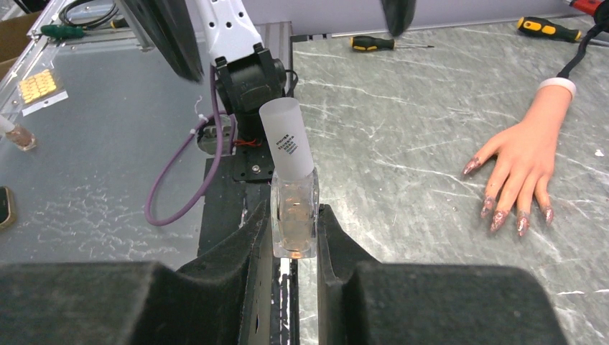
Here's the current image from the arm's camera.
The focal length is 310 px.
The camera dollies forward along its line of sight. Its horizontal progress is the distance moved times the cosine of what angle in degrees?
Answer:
57
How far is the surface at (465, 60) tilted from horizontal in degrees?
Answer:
0
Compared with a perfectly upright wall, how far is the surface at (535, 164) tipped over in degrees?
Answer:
72
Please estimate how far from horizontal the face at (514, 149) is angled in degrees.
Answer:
12
